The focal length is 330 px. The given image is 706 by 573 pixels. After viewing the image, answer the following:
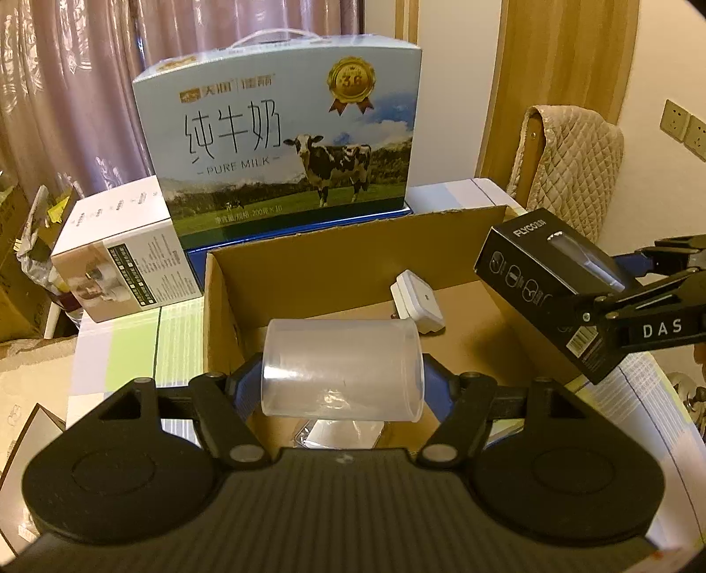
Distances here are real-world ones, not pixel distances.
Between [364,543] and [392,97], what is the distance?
331 millimetres

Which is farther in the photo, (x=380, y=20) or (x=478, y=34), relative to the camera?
(x=380, y=20)

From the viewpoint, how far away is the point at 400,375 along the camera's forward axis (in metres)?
0.125

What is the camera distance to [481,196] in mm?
582

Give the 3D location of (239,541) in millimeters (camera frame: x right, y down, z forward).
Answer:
(-16, 40, 37)

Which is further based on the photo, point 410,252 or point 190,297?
point 190,297

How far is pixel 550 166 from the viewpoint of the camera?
57.4 cm

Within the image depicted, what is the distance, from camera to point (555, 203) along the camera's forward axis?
62.7 centimetres

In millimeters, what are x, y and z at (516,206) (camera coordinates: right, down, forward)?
(331, -141, 562)

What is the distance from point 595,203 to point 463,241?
65.7 cm

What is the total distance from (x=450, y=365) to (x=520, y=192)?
0.488 m

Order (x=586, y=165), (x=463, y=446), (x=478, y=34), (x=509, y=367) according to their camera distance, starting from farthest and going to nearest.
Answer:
1. (x=586, y=165)
2. (x=478, y=34)
3. (x=509, y=367)
4. (x=463, y=446)

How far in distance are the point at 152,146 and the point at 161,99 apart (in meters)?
0.046

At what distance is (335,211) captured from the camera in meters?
0.365

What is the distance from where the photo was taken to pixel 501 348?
0.354m

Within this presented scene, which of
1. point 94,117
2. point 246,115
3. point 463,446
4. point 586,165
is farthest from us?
point 94,117

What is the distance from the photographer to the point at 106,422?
0.058 m

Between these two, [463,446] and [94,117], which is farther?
[94,117]

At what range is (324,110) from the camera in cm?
27.8

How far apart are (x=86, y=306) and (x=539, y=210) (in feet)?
1.710

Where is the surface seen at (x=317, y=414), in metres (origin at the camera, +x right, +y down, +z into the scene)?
(-0.011, 0.055, 0.125)

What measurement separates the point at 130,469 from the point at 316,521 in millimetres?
38

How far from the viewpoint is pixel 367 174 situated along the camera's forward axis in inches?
13.48
